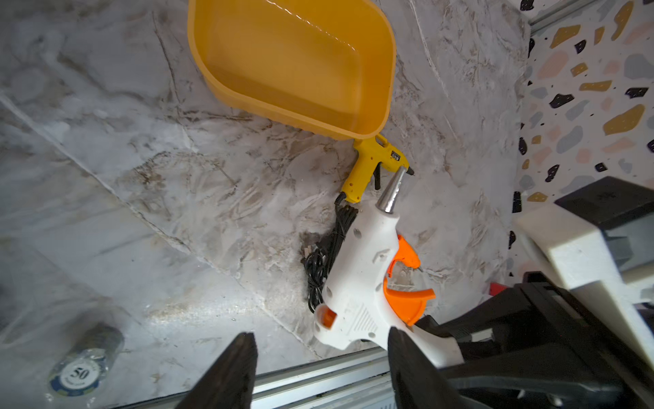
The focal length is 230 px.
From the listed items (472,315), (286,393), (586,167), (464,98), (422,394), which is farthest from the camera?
(586,167)

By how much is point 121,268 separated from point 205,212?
3.93 inches

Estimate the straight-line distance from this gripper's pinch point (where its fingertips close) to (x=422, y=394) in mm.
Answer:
42

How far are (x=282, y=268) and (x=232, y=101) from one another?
0.21m

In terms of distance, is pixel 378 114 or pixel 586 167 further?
pixel 586 167

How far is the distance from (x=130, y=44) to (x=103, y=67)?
0.04 meters

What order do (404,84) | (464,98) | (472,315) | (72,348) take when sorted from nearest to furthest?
(472,315), (72,348), (404,84), (464,98)

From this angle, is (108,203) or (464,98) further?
(464,98)

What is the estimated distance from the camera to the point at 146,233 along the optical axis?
0.848 feet

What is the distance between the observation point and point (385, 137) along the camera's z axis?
402mm

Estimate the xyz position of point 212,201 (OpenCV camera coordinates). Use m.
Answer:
(-0.138, -0.013, 0.286)

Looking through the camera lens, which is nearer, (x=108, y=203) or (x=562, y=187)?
(x=108, y=203)

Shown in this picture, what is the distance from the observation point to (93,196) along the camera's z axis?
23.7 centimetres

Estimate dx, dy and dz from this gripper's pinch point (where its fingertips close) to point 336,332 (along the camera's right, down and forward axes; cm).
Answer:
(0.9, 2.5, 5.9)

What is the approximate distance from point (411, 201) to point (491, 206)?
0.27m

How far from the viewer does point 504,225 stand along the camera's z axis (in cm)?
59.1

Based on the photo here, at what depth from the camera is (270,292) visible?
1.071ft

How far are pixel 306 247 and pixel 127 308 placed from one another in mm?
219

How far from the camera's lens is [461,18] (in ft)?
1.54

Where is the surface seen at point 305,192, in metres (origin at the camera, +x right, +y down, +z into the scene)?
(-0.026, -0.028, 0.340)

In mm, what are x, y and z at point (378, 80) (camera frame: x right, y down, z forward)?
(81, -180, 335)

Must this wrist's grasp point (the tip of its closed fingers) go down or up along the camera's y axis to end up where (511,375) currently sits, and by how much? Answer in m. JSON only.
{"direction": "down", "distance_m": 0.035}

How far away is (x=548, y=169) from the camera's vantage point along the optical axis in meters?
0.59

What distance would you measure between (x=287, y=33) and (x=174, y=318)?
14.55 inches

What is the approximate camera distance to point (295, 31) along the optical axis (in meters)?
0.31

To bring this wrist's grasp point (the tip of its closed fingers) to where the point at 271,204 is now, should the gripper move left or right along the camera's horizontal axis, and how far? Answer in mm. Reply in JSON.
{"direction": "left", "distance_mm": 72}

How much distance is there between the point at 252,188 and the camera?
1.006ft
